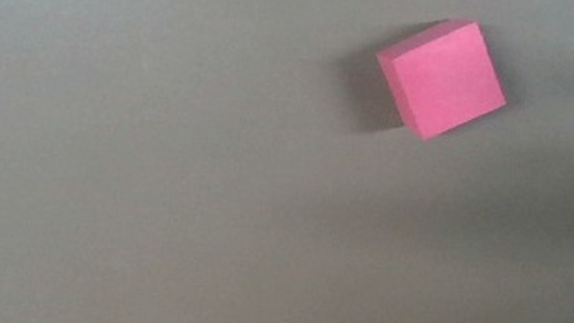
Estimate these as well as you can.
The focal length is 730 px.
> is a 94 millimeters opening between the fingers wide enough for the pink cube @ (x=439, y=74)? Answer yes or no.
Yes.
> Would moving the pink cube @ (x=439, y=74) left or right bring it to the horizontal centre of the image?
Left.
